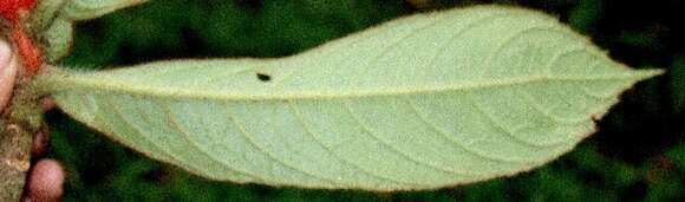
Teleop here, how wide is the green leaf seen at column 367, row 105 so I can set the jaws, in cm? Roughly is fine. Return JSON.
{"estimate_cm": 5}
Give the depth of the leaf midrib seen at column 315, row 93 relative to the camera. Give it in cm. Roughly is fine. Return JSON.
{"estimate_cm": 49}
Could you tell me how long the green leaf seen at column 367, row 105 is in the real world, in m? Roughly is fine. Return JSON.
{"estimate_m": 0.20}
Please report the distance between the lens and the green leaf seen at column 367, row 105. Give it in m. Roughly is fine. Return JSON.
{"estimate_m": 0.49}
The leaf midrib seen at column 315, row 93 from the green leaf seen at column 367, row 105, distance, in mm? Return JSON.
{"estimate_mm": 18}
